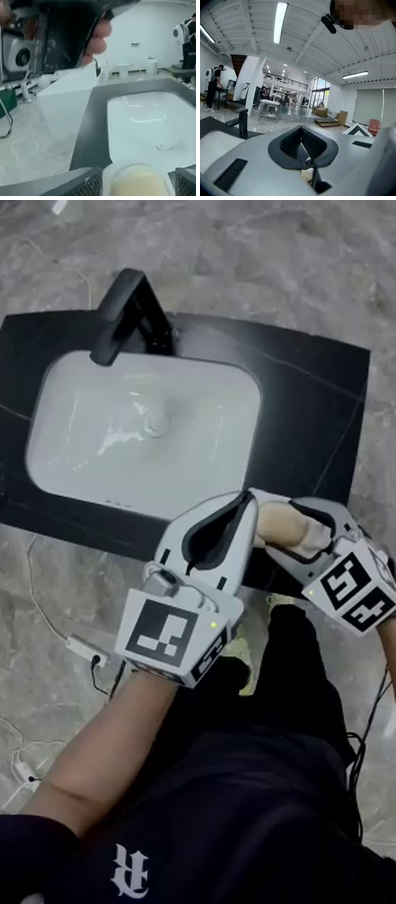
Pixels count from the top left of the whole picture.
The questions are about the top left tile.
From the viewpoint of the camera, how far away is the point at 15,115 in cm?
269.6

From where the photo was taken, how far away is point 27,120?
2397 mm

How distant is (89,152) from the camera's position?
28.4 cm

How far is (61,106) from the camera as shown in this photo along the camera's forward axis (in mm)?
1770

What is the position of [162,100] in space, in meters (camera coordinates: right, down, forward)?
(0.252, 0.007, 0.472)

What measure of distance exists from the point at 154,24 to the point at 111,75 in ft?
7.42

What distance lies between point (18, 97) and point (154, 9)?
4.79m

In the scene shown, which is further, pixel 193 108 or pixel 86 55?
pixel 193 108

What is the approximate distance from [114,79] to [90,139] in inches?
151.84

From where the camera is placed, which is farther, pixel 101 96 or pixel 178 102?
pixel 101 96

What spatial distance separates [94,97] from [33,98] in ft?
10.27

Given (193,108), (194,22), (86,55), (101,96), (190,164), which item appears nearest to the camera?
(86,55)

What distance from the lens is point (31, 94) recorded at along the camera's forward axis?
335.5 centimetres

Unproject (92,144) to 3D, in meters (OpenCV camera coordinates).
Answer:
(-0.016, 0.110, 0.308)

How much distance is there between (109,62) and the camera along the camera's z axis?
455.0cm

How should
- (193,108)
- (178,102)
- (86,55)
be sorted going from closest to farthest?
(86,55)
(193,108)
(178,102)

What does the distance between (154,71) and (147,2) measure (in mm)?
2363

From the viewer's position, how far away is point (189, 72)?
32.9 centimetres

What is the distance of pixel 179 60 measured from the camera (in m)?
4.12

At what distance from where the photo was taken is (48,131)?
1.93 meters

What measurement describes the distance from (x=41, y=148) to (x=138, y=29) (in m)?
4.26

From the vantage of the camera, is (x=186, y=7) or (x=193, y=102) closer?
(x=193, y=102)

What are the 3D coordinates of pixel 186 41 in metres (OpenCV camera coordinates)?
(1.740, -1.230, 2.181)
